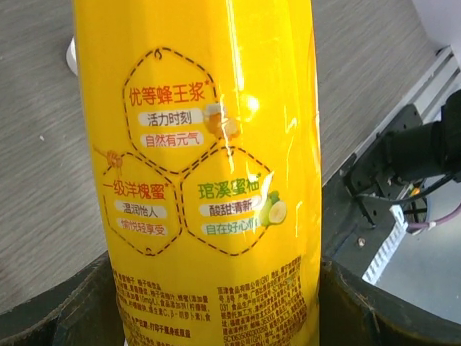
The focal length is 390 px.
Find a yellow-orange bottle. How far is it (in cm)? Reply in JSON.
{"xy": [195, 55], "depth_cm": 7.4}
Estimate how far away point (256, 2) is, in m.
0.07
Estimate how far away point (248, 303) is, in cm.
9.1
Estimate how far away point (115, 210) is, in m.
0.09
